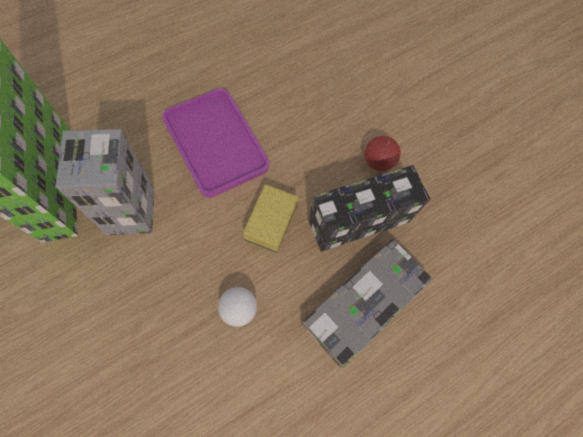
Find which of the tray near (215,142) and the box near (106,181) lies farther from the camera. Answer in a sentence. The tray is further.
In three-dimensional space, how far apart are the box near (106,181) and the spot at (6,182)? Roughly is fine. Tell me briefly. Close to 108 millimeters.
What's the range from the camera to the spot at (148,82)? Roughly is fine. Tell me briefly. 786 millimeters, roughly.
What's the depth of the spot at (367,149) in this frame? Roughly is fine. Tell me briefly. Roughly 721 millimeters.
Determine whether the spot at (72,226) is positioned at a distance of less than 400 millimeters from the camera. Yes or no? No.
